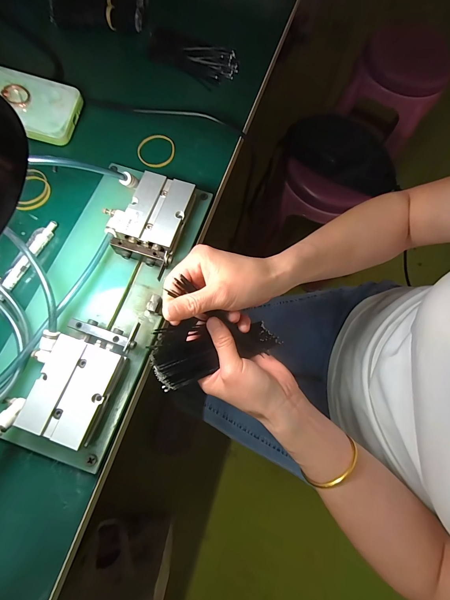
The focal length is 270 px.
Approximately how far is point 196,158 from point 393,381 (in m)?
0.330

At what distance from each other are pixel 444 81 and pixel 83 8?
1.010m

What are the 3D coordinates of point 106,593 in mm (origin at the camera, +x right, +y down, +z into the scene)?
(-246, 611, 568)

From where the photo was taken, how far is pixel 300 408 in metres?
0.249

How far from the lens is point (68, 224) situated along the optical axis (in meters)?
0.292

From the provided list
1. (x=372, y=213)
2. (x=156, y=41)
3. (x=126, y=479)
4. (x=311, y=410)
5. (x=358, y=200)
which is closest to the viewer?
(x=311, y=410)

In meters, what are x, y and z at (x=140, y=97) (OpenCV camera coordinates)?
(-0.107, -0.256, 0.345)

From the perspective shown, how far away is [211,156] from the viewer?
0.320 metres

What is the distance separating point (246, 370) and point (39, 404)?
6.50 inches

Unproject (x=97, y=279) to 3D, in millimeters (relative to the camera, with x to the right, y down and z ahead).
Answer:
(-123, -20, 264)

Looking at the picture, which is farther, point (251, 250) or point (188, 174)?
point (251, 250)

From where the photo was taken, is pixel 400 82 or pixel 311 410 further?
pixel 400 82

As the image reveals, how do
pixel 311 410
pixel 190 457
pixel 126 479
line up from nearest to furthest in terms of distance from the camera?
pixel 311 410, pixel 126 479, pixel 190 457

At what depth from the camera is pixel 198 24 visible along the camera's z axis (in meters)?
0.487

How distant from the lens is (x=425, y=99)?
0.847 m

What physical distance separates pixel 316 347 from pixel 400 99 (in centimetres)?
89.1

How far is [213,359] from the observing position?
0.257 m

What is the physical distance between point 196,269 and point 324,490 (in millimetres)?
231

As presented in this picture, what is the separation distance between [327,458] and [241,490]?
871mm

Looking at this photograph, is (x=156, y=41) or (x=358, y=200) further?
(x=358, y=200)

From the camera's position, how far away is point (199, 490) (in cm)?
88.3

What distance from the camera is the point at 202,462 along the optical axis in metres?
0.934

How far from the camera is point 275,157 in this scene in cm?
74.1
